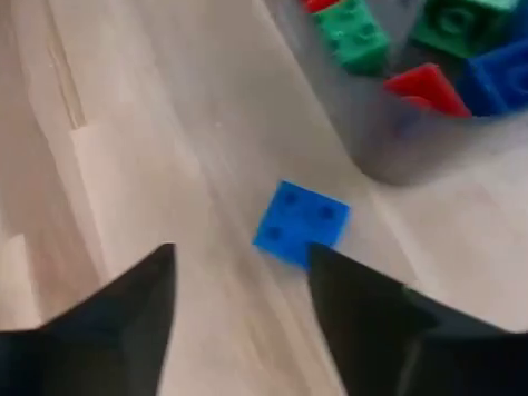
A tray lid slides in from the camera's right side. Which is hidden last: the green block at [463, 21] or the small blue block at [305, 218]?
The small blue block.
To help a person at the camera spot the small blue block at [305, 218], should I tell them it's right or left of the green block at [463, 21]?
Left.
